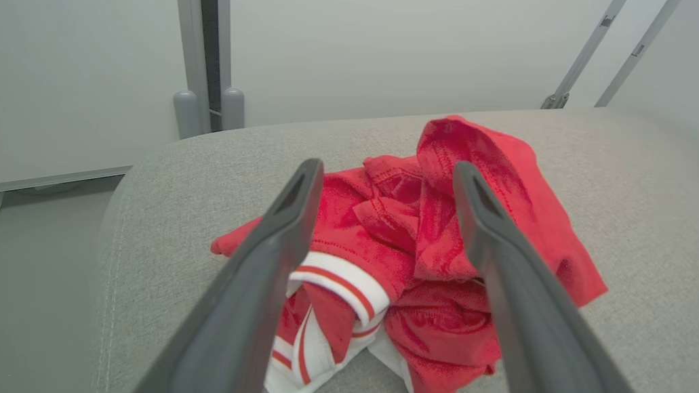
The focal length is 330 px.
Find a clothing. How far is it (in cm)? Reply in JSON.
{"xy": [385, 272], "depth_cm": 17.0}
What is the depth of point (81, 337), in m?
0.47
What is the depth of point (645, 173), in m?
0.51
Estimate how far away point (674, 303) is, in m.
0.32
